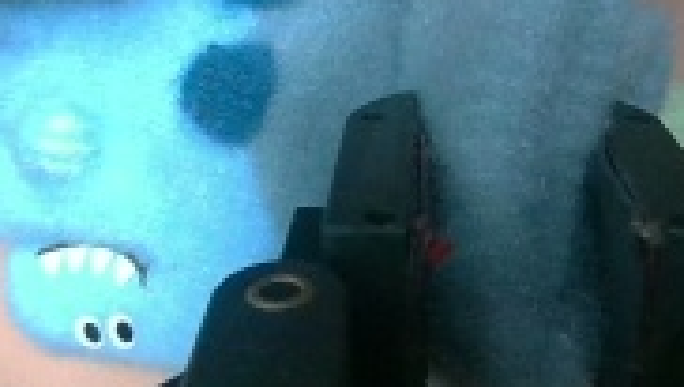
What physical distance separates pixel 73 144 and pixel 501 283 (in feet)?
0.190

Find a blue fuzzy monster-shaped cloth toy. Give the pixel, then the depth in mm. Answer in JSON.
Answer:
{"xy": [54, 122], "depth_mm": 108}

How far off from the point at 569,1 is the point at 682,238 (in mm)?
32

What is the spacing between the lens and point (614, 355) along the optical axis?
0.079 metres

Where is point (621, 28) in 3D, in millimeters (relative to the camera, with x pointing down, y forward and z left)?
(-20, 93, -33)

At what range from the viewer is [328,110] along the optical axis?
97mm

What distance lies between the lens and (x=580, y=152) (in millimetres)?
86

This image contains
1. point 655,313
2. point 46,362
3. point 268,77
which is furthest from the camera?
point 46,362

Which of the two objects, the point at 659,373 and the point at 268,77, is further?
the point at 268,77

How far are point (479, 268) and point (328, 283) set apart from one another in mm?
21

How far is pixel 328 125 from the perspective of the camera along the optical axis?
98mm

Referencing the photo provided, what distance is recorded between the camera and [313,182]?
10.0 cm

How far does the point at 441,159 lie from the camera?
89 mm

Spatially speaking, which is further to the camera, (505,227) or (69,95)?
(69,95)

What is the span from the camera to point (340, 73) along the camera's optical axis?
9.6cm

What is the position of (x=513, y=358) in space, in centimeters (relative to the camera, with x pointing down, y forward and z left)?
(1.7, 8.5, -1.8)

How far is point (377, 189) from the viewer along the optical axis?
0.077 meters

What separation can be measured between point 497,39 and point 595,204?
2.1 centimetres
